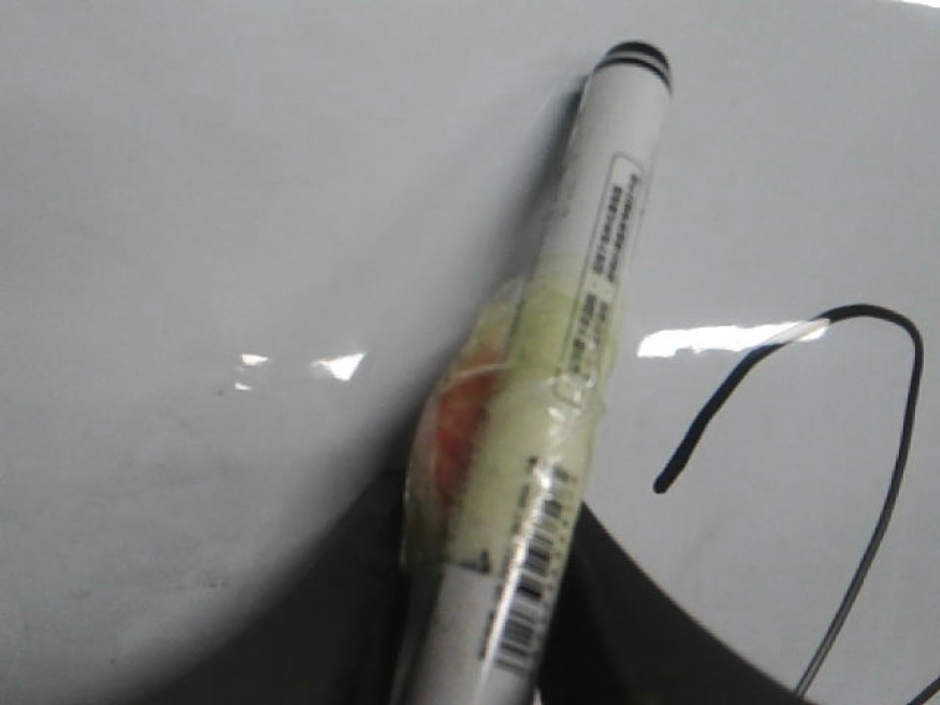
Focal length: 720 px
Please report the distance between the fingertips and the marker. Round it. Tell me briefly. About 3 cm straight-line.
